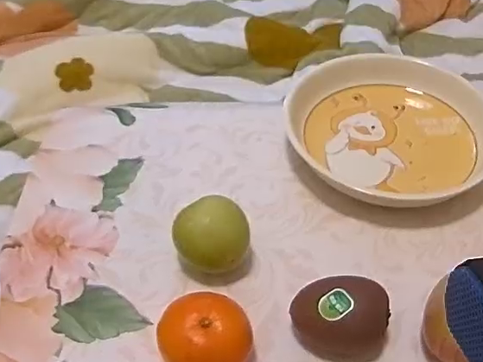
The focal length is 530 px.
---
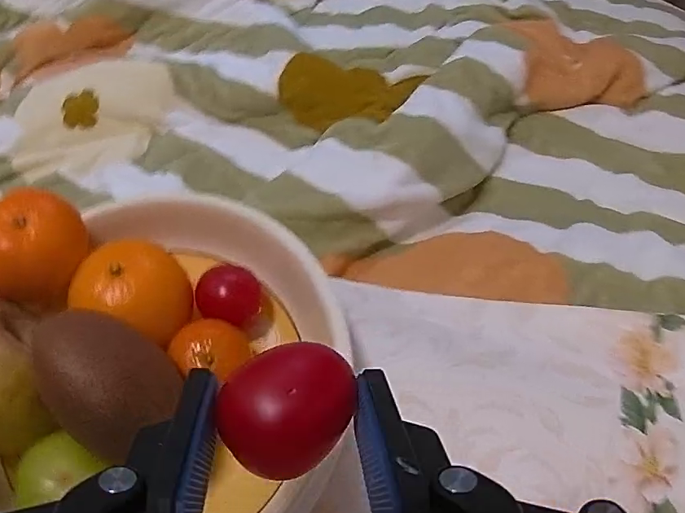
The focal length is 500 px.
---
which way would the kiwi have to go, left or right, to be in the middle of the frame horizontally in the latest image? right
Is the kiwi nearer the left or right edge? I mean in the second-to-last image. right
